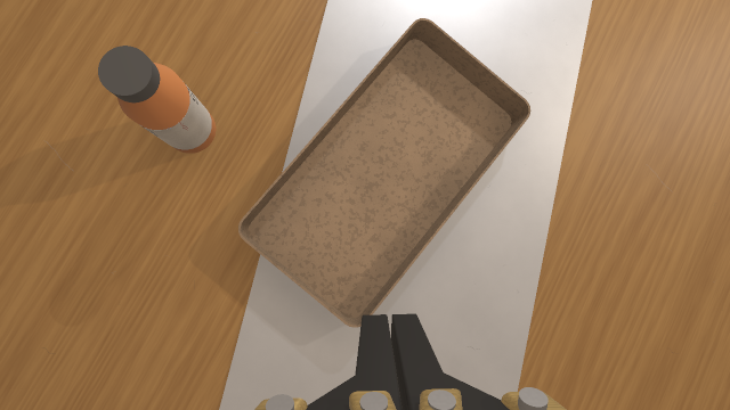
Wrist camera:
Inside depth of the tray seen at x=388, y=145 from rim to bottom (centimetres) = 3
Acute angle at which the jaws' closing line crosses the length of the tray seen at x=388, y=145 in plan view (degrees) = 50
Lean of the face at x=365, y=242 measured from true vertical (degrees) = 90
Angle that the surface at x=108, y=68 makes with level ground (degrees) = 0
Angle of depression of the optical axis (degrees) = 82
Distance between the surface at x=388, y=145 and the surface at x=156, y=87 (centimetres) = 20
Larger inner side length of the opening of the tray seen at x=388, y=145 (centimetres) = 23
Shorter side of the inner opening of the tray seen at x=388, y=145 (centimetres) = 12
